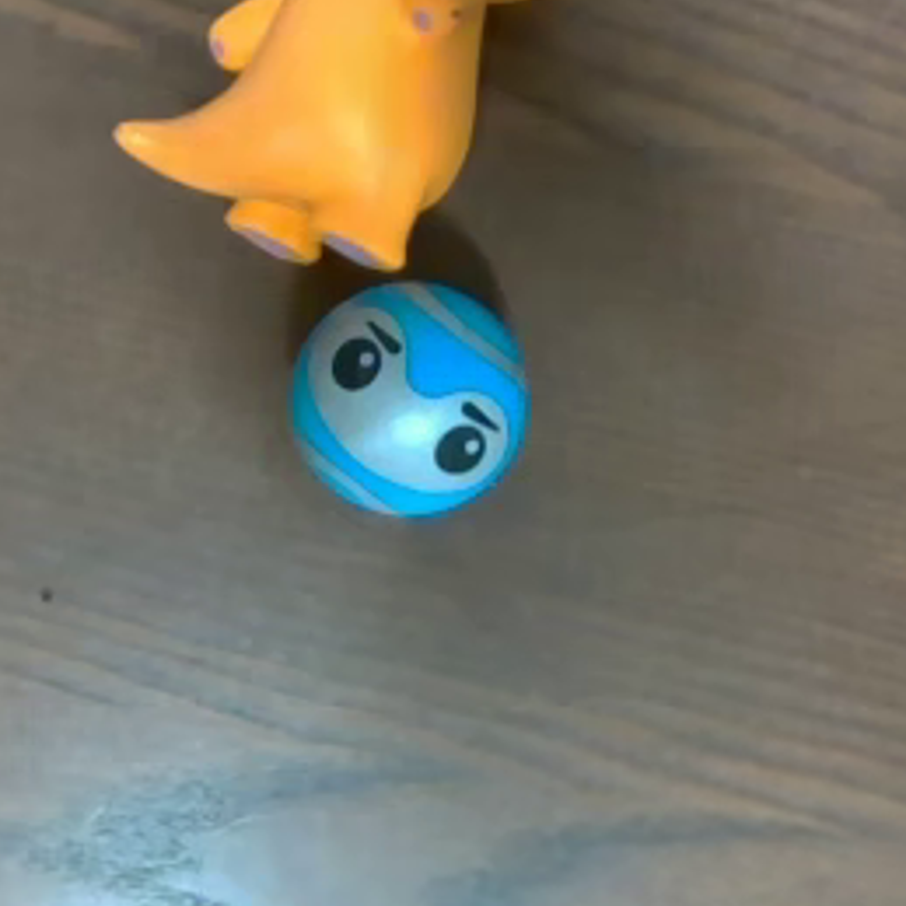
### Using a camera-centered coordinate system with x right, y down, z forward, where is the blue face ball, in centimeters?
(-0.5, -1.7, 25.9)

### in camera coordinates (x right, y down, z forward), what is the position of the orange dinosaur toy? use centimeters.
(-2.3, -7.1, 26.6)

